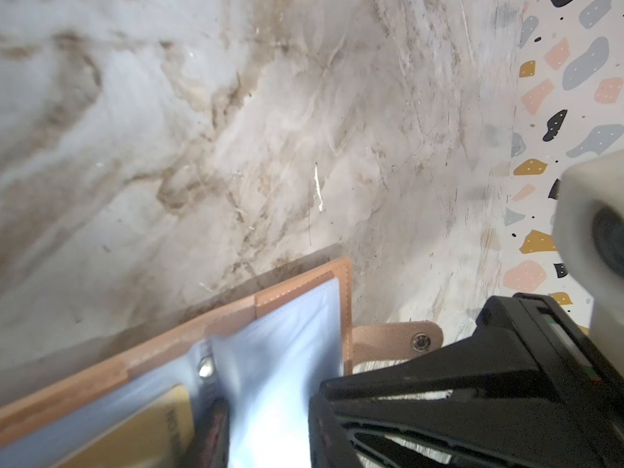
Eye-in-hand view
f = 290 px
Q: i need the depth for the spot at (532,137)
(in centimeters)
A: About 54.4 centimeters.
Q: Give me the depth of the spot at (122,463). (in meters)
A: Around 0.061 meters.
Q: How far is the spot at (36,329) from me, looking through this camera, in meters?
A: It's about 0.054 meters away.
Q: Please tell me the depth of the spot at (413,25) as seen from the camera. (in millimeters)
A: Estimated at 193 millimeters.
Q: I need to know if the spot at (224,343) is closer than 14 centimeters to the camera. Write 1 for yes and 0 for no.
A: 1
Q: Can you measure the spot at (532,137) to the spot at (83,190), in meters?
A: I'd say 0.646 meters.
